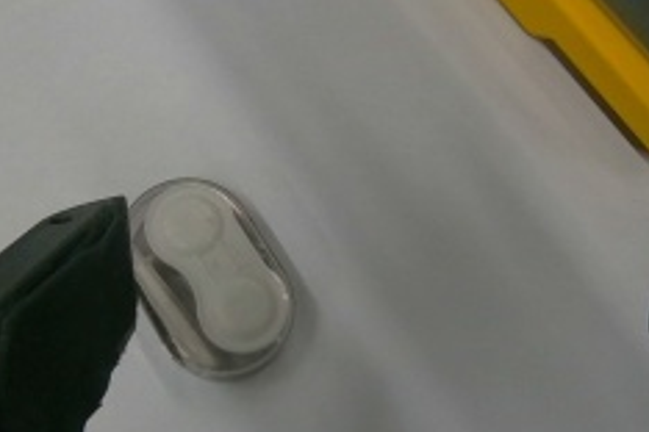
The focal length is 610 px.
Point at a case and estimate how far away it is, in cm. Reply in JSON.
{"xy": [212, 278], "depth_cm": 18.0}
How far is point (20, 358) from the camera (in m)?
0.063
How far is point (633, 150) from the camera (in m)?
0.238
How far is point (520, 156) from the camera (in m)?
0.229
